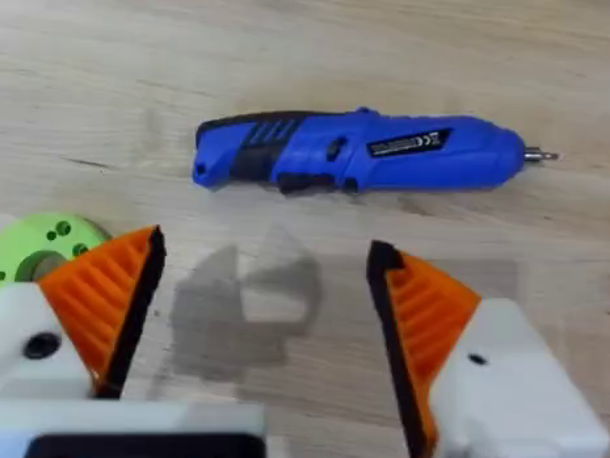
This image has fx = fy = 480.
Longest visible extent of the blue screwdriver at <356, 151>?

close to 19.7 cm

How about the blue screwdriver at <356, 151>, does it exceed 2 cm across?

yes

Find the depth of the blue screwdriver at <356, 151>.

It's roughly 28.5 cm from the lens.

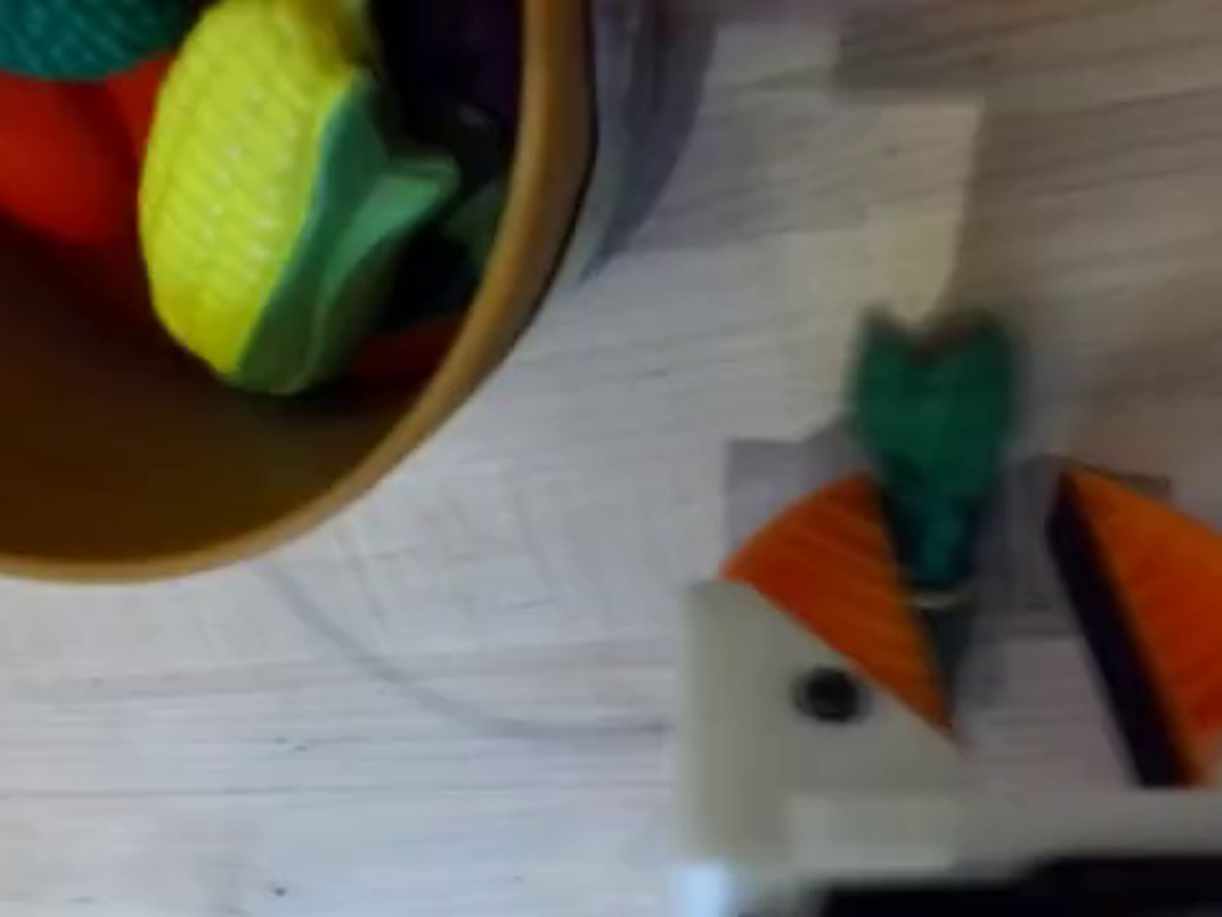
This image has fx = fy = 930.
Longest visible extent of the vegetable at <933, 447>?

close to 5.7 cm

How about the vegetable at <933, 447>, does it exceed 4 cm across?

no

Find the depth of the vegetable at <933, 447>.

It's roughly 19.1 cm from the lens.

